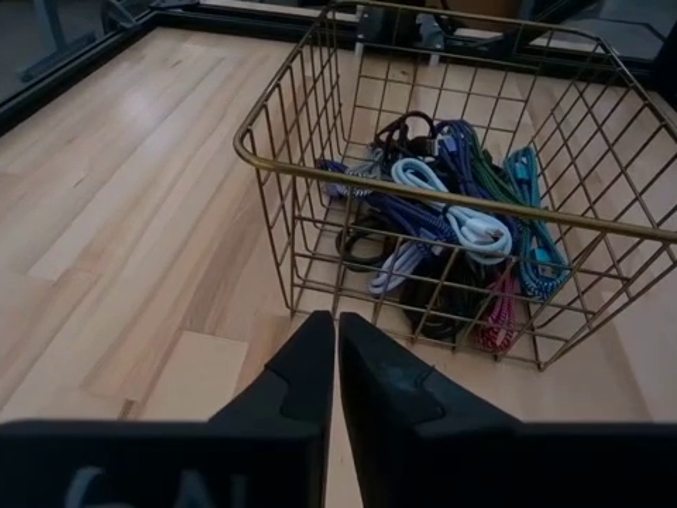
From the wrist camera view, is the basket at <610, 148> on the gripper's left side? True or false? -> false
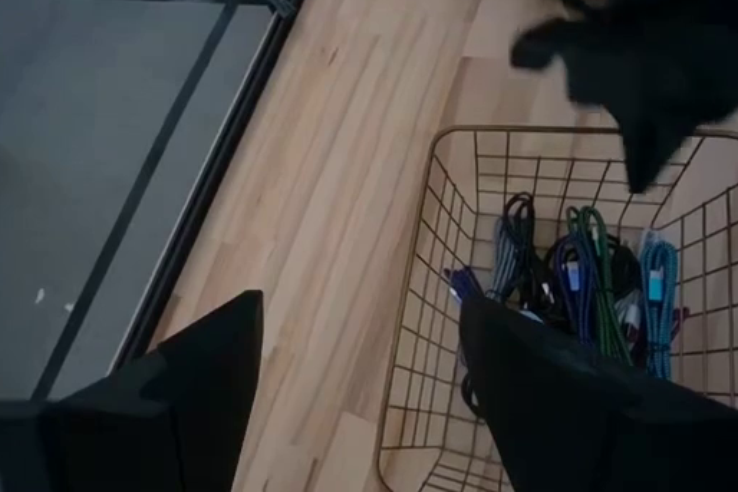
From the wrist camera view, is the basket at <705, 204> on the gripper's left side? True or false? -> false
